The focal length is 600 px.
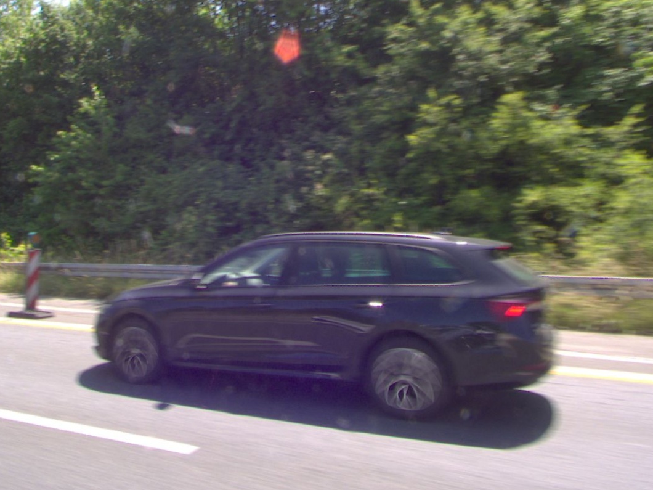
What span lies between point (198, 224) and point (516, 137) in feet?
24.1

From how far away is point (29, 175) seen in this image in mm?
21510

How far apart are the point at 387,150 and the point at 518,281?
9803 mm

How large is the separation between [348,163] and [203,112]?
6.05 metres

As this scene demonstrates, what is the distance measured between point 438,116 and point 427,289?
30.5ft

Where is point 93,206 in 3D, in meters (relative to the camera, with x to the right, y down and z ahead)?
(-7.69, -1.19, 19.09)

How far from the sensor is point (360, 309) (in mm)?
5065

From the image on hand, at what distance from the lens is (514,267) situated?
4.96 meters

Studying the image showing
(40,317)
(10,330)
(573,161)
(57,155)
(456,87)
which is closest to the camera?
(10,330)

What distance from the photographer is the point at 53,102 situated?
21.5 metres

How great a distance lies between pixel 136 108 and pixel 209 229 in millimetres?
8680

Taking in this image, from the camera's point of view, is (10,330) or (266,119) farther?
(266,119)

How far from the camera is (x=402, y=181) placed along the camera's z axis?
14252mm

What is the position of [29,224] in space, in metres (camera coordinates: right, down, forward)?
(-11.10, -0.74, 21.32)

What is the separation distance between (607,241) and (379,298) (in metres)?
7.89

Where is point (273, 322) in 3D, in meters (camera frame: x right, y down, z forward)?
(-0.48, 0.66, 5.33)

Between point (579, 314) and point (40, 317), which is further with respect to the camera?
point (40, 317)

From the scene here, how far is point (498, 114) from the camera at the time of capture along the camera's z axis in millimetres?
12659

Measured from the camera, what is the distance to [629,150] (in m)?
13.4

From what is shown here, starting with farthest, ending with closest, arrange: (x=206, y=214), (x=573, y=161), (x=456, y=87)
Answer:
(x=206, y=214) → (x=456, y=87) → (x=573, y=161)

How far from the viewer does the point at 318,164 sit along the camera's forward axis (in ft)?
50.0

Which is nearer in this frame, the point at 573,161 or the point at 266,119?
the point at 573,161

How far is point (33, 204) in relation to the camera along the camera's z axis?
759 inches
